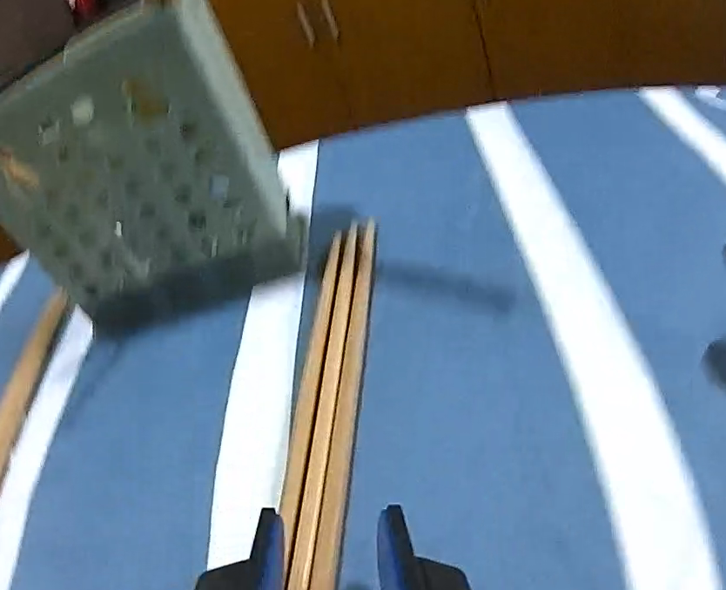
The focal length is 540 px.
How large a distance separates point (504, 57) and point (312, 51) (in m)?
0.48

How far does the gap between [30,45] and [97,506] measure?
6.407 feet

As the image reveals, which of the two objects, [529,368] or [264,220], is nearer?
[529,368]

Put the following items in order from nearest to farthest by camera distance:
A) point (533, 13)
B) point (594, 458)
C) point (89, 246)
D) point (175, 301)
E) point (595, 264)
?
1. point (594, 458)
2. point (595, 264)
3. point (89, 246)
4. point (175, 301)
5. point (533, 13)

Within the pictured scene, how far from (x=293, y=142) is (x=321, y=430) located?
1.30 meters

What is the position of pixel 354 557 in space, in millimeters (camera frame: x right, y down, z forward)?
(-2, 78, 148)

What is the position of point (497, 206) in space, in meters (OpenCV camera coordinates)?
(0.067, -0.046, 0.262)

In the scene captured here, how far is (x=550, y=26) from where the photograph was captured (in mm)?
1209

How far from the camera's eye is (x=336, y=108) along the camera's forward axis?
1.34m

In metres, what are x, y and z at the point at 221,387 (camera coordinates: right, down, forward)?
(-0.060, 0.038, 0.218)

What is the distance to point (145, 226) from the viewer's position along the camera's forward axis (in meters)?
0.23

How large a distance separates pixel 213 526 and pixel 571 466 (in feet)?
0.40

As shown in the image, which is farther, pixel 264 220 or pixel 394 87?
pixel 394 87

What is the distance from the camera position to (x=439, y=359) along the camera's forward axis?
0.649ft

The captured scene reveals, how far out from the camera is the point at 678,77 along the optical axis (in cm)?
127.9

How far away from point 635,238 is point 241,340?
7.30 inches

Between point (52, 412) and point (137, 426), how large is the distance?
0.221ft

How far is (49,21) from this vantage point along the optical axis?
145.8cm

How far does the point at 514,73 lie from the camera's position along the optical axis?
4.259 feet

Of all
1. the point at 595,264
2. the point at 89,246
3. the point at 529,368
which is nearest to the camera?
the point at 529,368

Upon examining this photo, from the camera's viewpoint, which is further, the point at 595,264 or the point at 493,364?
the point at 595,264

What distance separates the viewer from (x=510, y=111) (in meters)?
0.34

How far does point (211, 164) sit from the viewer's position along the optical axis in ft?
0.72
